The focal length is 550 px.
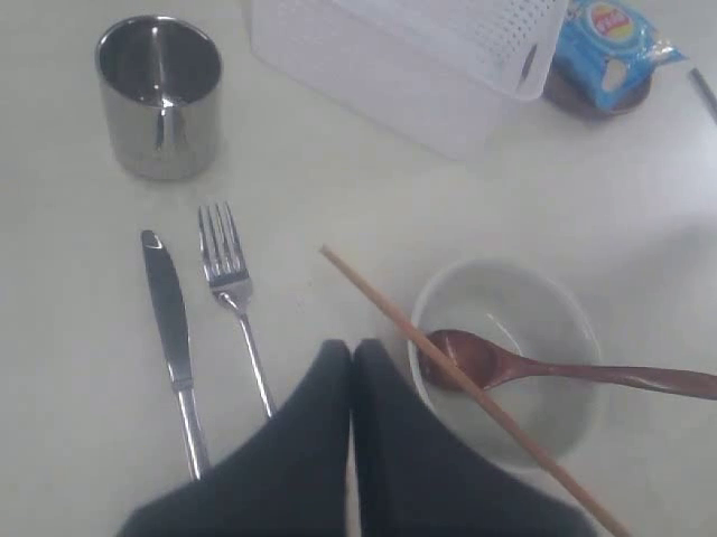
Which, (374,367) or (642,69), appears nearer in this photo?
(374,367)

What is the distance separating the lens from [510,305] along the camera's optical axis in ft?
1.245

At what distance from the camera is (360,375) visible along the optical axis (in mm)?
95

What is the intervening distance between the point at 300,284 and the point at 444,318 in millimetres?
104

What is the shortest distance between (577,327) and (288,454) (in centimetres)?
32.0

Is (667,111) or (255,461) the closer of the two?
(255,461)

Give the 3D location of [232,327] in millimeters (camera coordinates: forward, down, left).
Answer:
(338, 51, 76)

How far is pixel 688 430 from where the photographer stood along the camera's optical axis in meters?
0.405

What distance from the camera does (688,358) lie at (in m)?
0.435

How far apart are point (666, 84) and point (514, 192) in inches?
10.67

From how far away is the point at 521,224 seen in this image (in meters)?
0.445

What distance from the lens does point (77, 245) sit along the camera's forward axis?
33.3cm

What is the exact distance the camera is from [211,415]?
31.2cm

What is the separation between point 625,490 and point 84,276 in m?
0.369

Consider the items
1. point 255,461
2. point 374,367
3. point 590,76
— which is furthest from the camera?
point 590,76

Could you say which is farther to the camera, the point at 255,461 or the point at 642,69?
the point at 642,69

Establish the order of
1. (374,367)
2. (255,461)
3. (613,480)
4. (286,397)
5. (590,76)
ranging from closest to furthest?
(255,461) < (374,367) < (286,397) < (613,480) < (590,76)

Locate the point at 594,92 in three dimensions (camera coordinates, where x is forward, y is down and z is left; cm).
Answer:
(50.0, -13.7, -21.3)

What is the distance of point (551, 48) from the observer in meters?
0.408

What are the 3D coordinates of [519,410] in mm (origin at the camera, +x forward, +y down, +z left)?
(359, 107, -105)

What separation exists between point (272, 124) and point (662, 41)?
392 millimetres

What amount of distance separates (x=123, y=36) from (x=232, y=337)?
184mm

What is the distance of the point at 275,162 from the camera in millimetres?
401
